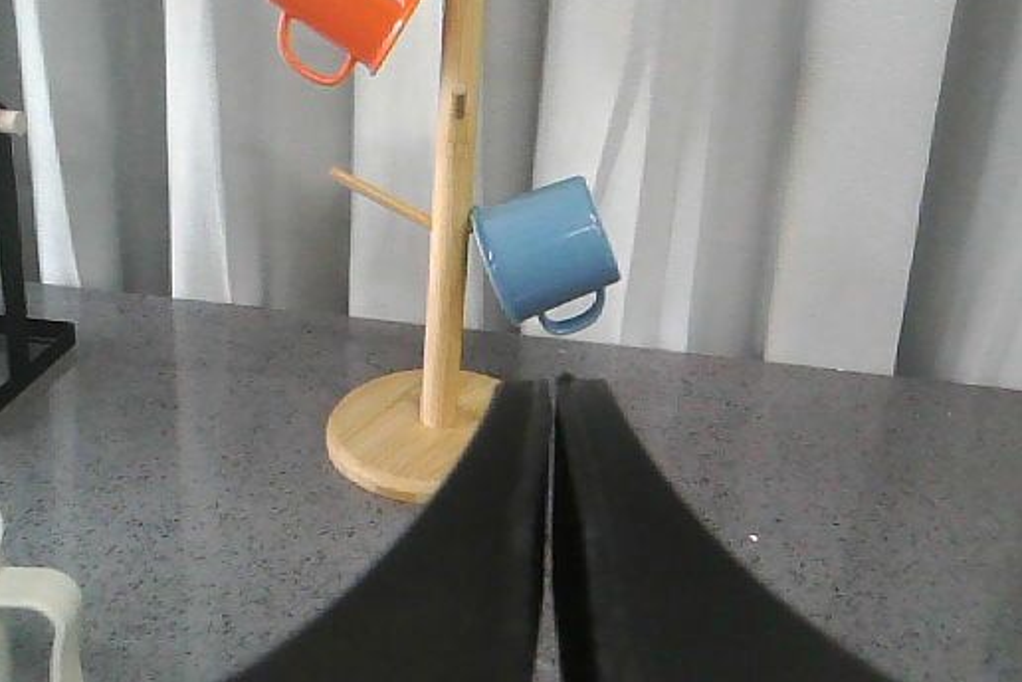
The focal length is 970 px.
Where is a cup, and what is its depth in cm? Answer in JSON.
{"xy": [547, 256], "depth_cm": 52.9}
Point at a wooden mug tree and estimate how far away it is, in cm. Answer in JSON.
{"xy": [403, 427], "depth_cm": 58.5}
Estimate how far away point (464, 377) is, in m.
0.645
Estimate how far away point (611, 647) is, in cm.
6.4
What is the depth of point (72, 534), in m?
0.490
